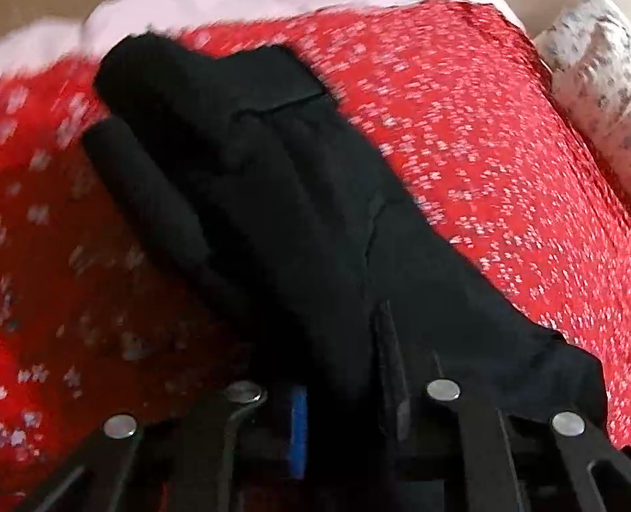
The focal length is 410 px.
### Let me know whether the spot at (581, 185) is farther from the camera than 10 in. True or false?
True.

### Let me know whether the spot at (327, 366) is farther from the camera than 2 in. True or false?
True.

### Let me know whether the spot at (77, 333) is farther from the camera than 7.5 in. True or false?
False.

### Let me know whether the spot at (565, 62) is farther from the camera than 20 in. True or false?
True.

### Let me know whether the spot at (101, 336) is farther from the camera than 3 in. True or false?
True.

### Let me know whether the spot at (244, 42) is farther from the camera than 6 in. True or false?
True.

